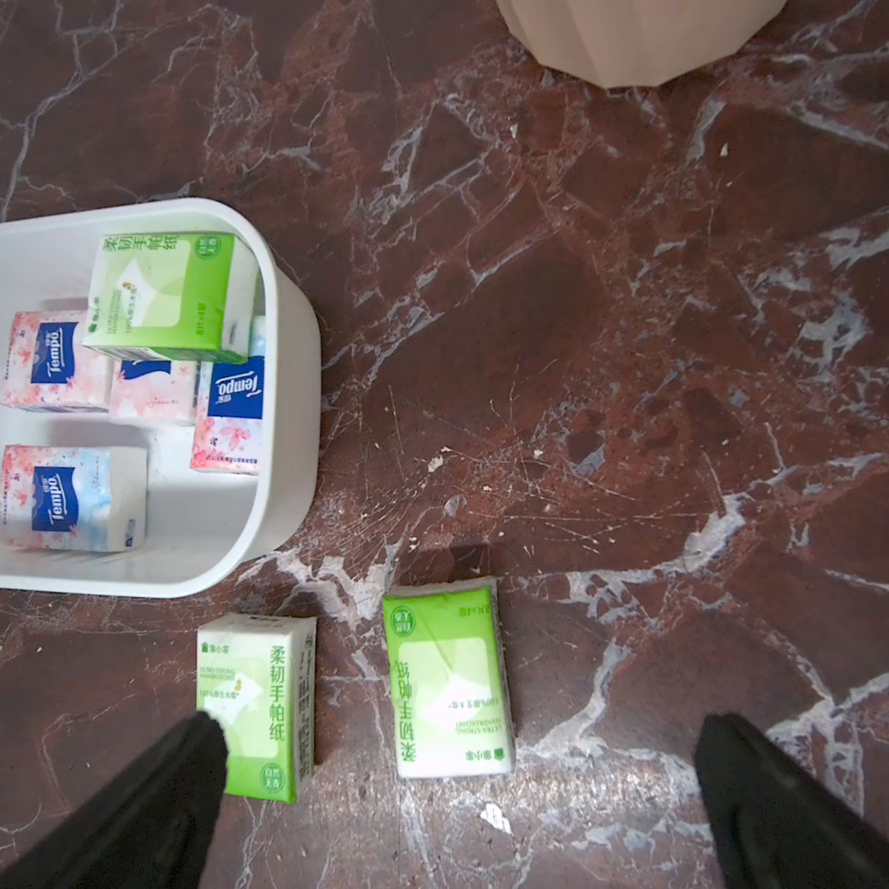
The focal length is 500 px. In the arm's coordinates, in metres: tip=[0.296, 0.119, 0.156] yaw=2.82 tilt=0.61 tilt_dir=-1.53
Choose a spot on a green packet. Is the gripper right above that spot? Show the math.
Green packet: pixel (444, 631)
Going straight down, the gripper lands at: (537, 592)
Gap right in the picture: about -0.038 m
Gap up in the picture: about -0.013 m
Picture right, in the arm's axes = (cos(yaw), sin(yaw)) = (cos(2.82), sin(2.82)) = (-0.949, 0.316)
Picture up, in the arm's axes = (-sin(yaw), cos(yaw)) = (-0.316, -0.949)
Move = gap right * picture right + gap up * picture up = -0.038 * (-0.949, 0.316) + (-0.013) * (-0.316, -0.949) = (0.040, 0.000) m
New position = tip + move = (0.296, 0.119) + (0.040, 0.000) = (0.336, 0.119) m
Length of the move = sqrt(0.040^2 + 0.000^2) = 0.040 m
Lined up (within 0.02 m)? 0.040 >= 0.02, so no
